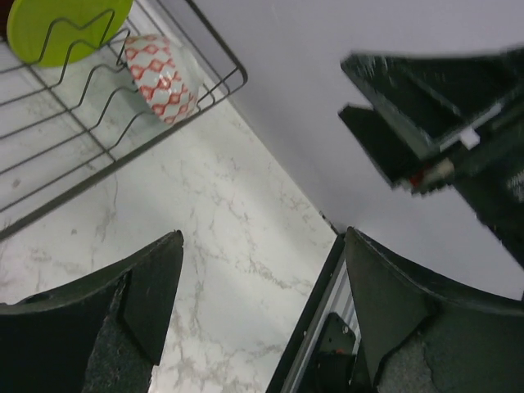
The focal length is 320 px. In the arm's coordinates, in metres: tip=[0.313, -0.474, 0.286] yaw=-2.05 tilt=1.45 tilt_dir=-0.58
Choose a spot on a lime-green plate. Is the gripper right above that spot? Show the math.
Lime-green plate: at (31, 16)
Where the gripper would land: (104, 318)
Error right in the picture ≈ -0.150 m
Error up in the picture ≈ 0.240 m
Picture right, in the arm's axes = (cos(yaw), sin(yaw)) = (cos(-2.05), sin(-2.05)) = (-0.461, -0.887)
Picture up, in the arm's axes = (-sin(yaw), cos(yaw)) = (0.887, -0.461)
Move = error right × picture right + error up × picture up = -0.150 × (-0.461, -0.887) + 0.240 × (0.887, -0.461) = (0.282, 0.022) m
Goal = tip + move = (0.313, -0.474) + (0.282, 0.022) = (0.595, -0.452) m
Length of the move = √(0.282² + 0.022²) = 0.283 m
Lined up (within 0.02 m)? 0.283 ≥ 0.02, so no
